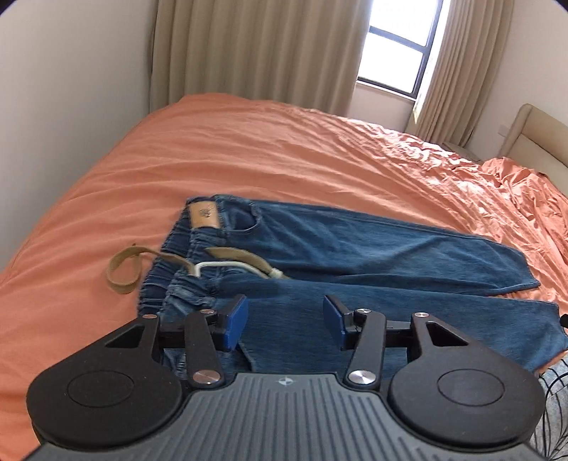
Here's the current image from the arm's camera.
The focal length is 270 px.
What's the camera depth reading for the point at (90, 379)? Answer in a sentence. The point at (90, 379) sits 4.9 cm from the camera.
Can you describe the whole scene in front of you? You are looking across a bed covered with smooth orange bedding, with a pair of dark blue denim pants lying on it and the black jaws of your gripper in the foreground. Beige curtains hang at the far side of the room, where a bright window lets in light. A pale headboard is partly visible at the right.
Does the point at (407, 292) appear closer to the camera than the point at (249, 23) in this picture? yes
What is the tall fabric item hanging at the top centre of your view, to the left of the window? A beige curtain
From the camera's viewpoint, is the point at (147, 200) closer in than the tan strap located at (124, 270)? no
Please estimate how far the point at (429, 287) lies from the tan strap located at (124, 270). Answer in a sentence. In the real scene, the point at (429, 287) and the tan strap located at (124, 270) are separated by 50.9 cm, point to point.
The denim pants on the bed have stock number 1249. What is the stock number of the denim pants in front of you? The denim pants have stock number 1249.
